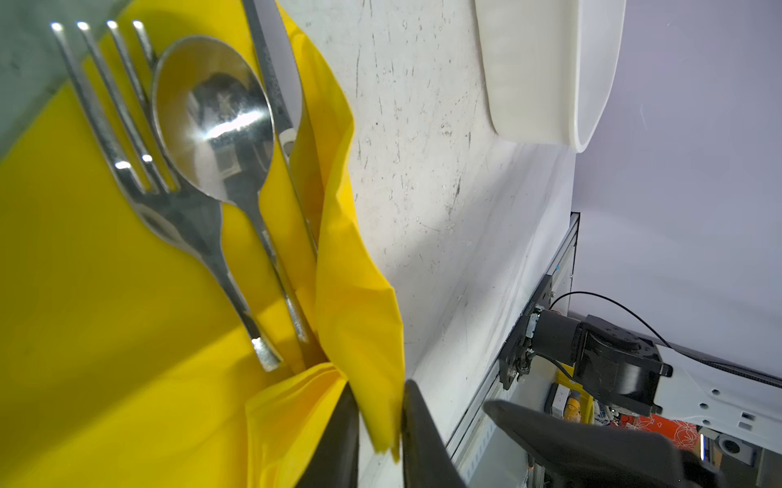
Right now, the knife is 131 millimetres from the gripper tips.
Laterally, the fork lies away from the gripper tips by 65 millimetres to the left.
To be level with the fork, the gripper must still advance 23 millimetres.
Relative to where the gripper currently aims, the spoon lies 50 millimetres to the left and 85 millimetres up.
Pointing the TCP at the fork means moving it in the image up.
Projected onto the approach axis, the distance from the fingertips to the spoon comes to 29 millimetres.
